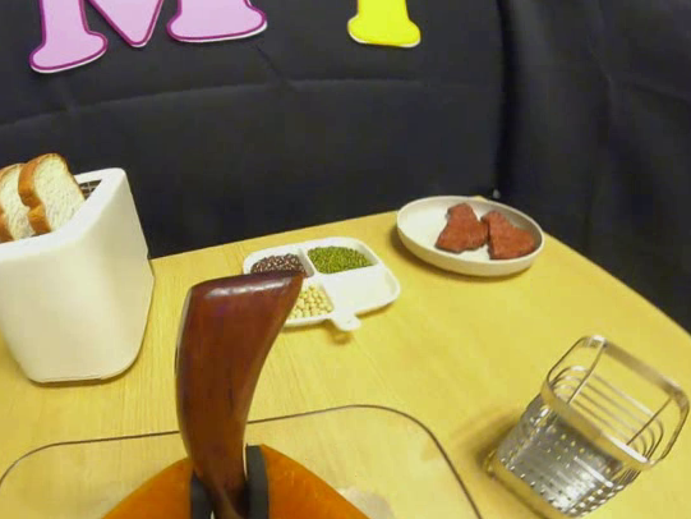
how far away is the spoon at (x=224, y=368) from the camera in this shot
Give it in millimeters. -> It's about 88 mm away.
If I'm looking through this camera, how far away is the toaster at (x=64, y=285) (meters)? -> I'd say 0.259 m.
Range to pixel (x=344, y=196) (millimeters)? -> The camera is 760 mm from pixel (x=344, y=196).
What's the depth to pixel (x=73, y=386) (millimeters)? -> The camera is 300 mm from pixel (x=73, y=386).
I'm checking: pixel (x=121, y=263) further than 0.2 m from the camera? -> Yep
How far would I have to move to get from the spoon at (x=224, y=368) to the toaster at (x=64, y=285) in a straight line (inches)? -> Best guess: 10.0 in.
